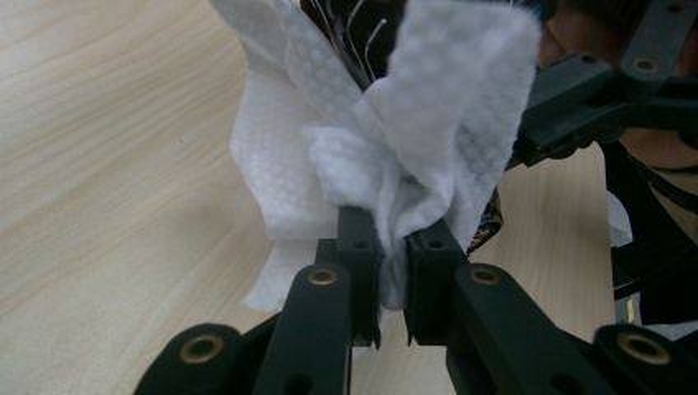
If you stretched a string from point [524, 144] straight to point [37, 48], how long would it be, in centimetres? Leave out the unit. 22.4
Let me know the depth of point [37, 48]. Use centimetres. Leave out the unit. 17.5
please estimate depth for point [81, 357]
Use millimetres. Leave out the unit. 120
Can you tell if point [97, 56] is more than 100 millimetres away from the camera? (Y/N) Y
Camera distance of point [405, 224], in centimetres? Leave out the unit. 8.8
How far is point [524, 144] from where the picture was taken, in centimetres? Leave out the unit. 8.0
